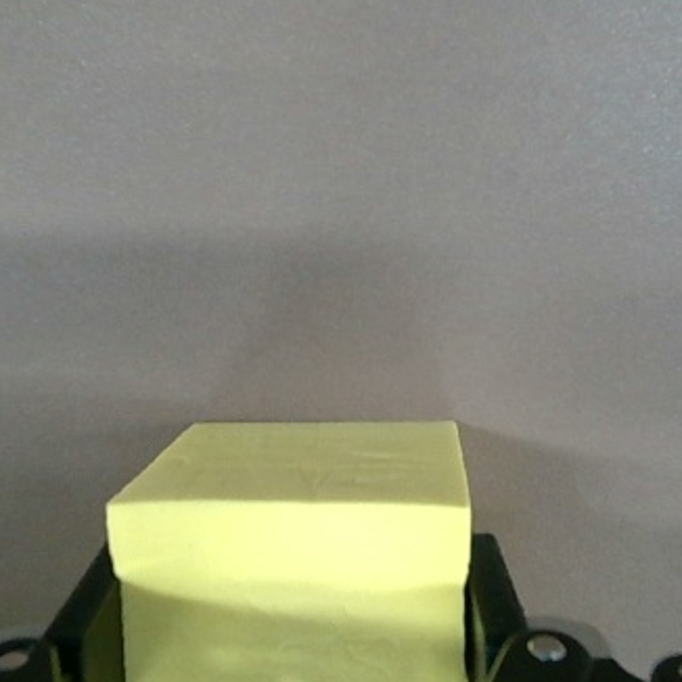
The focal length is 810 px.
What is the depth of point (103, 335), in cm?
19.2
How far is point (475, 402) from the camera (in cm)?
18.5
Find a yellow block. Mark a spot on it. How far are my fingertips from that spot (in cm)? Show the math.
Where the fingertips would meet: pixel (301, 569), depth ~ 16.4 cm
Yellow block: pixel (291, 559), depth ~ 12.8 cm
Forward = object depth - fingertip depth = 12.8 - 16.4 = -3.6 cm
Right of the fingertips ~ 0.1 cm
Down from the fingertips ~ -1.5 cm
Distance = sqrt(forward**2 + right**2 + down**2) = sqrt((-3.6)**2 + 0.1**2 + (-1.5)**2) = 3.9 cm
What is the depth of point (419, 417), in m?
0.186
